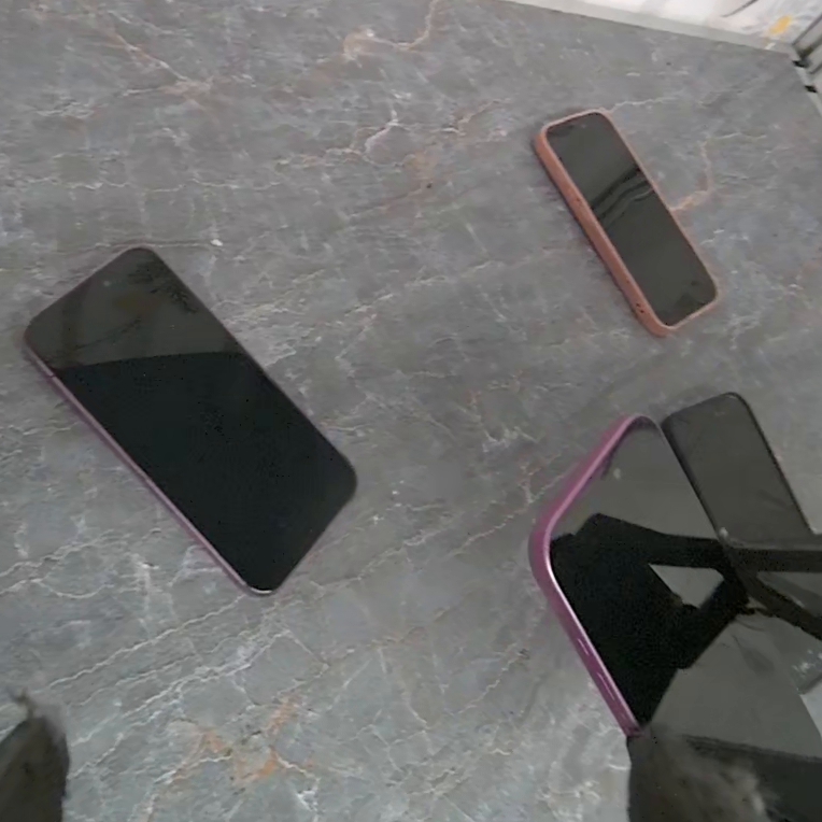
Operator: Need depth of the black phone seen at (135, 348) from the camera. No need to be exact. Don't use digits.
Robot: thirty-one centimetres
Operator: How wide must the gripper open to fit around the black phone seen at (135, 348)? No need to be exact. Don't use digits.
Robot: seven centimetres
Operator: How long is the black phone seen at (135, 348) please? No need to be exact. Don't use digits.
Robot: fourteen centimetres
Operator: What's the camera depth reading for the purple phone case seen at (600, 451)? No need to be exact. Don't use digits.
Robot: twenty-four centimetres
